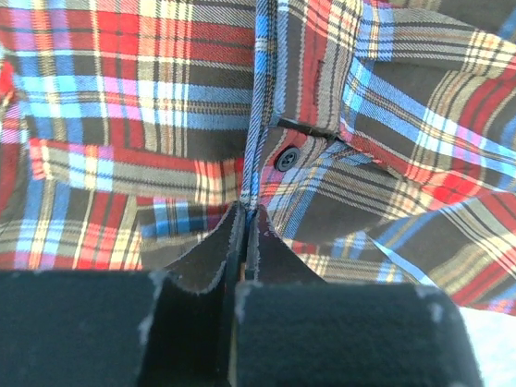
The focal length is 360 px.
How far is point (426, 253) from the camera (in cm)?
25.3
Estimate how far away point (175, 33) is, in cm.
15.9
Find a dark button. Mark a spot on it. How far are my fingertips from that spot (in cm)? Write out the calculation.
Where the fingertips would meet: at (251, 210), depth ≈ 14.9 cm
Dark button: at (287, 159), depth ≈ 17.9 cm
Forward = object depth - fingertip depth = 17.9 - 14.9 = 3.0 cm
Right of the fingertips ≈ 1.6 cm
Down from the fingertips ≈ -2.2 cm
Distance = sqrt(forward^2 + right^2 + down^2) = sqrt(3.0^2 + 1.6^2 + (-2.2)^2) = 4.0 cm
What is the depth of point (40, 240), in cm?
20.6
